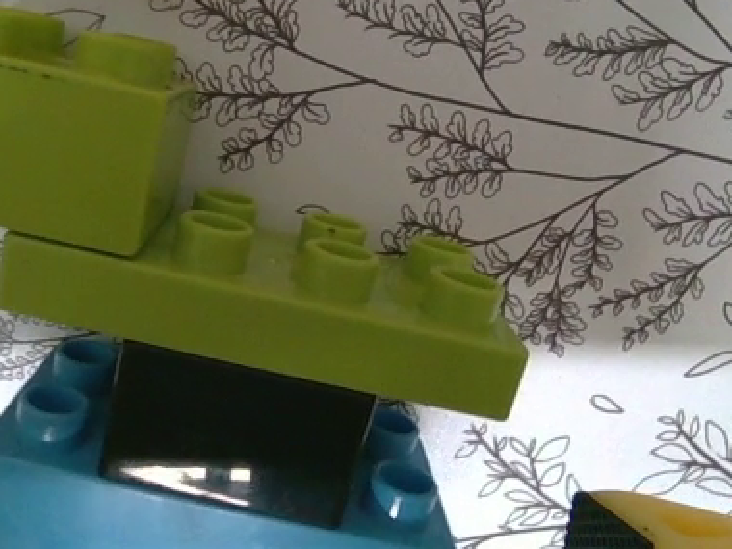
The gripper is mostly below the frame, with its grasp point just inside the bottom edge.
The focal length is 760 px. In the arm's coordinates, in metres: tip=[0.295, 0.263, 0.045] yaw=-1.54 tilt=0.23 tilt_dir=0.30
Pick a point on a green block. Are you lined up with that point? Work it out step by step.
Green block: pixel (276, 305)
Spot straight below the gripper: (273, 522)
Error right in the picture ≈ 0.001 m
Error up in the picture ≈ 0.029 m
Picture right, in the arm's axes = (cos(yaw), sin(yaw)) = (cos(-1.54), sin(-1.54)) = (0.031, -1.000)
Picture up, in the arm's axes = (-sin(yaw), cos(yaw)) = (1.000, 0.031)
Move = error right × picture right + error up × picture up = 0.001 × (0.031, -1.000) + 0.029 × (1.000, 0.031) = (0.029, 0.000) m
New position = tip + move = (0.295, 0.263) + (0.029, 0.000) = (0.324, 0.263) m
Length of the move = √(0.029² + 0.000²) = 0.029 m
Lined up (within 0.02 m)? 0.029 ≥ 0.02, so no
